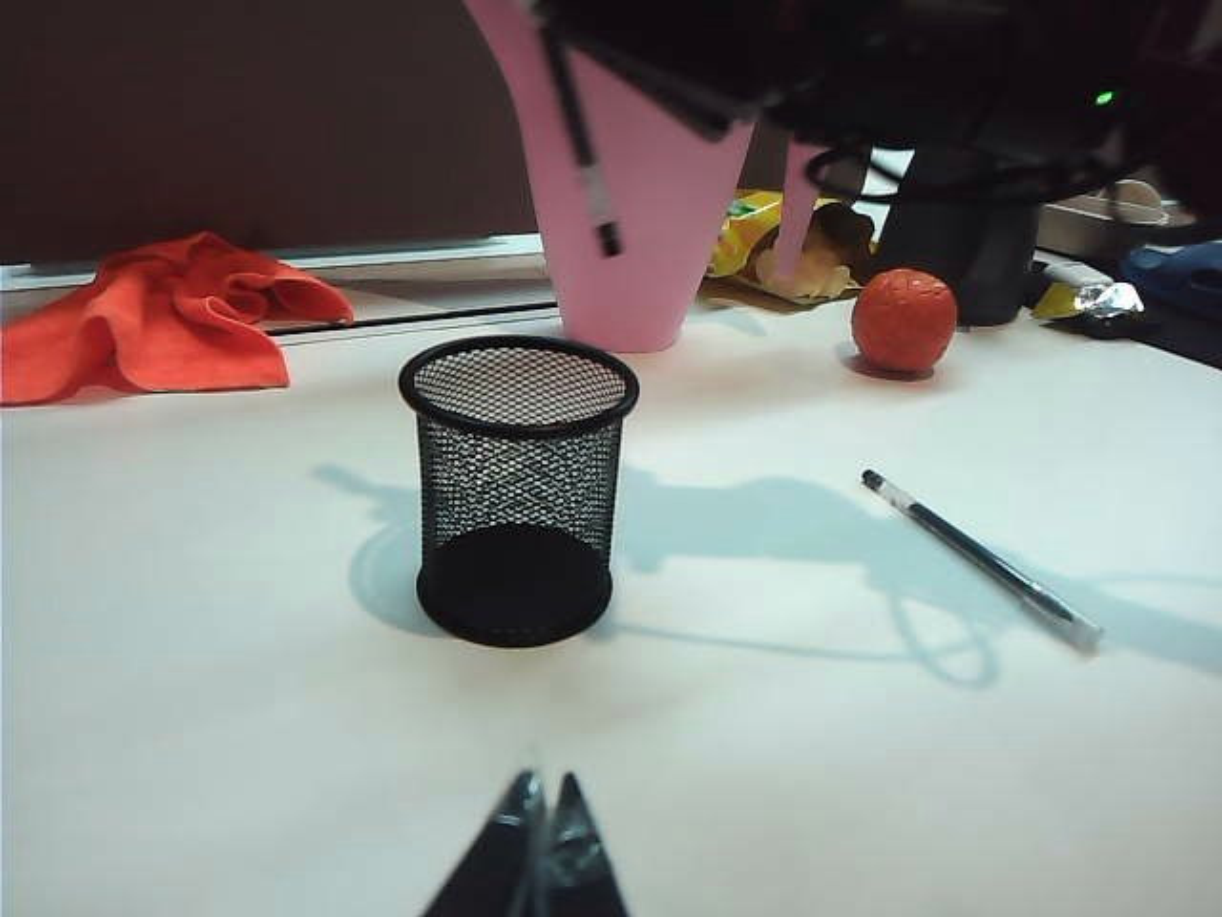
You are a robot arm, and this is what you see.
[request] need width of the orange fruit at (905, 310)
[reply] 6.7 cm
